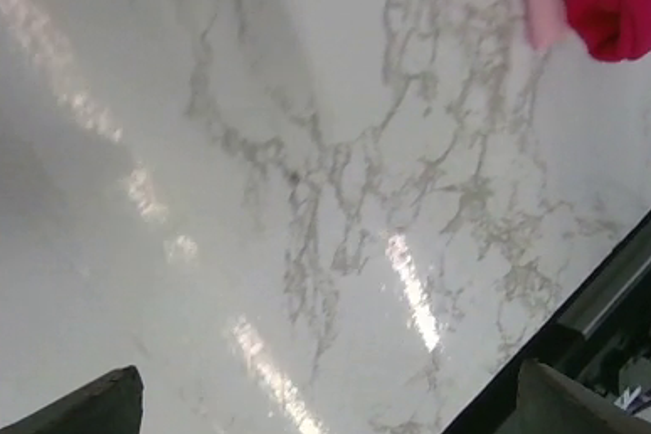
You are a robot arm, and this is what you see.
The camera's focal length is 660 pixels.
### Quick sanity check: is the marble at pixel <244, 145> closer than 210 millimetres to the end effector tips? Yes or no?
Yes

